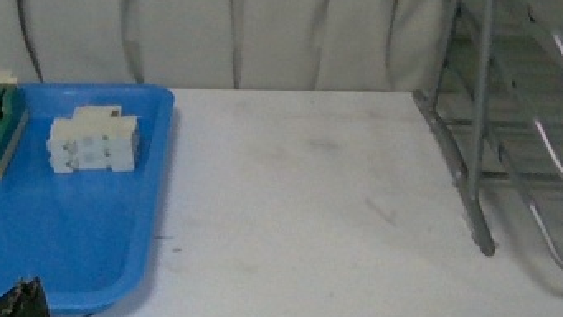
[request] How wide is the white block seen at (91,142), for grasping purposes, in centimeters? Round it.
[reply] I'd say 8 cm.
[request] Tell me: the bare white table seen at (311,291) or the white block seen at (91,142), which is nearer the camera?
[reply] The bare white table is closer.
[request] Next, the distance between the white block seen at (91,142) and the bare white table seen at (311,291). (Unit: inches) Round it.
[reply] It's about 10 in.
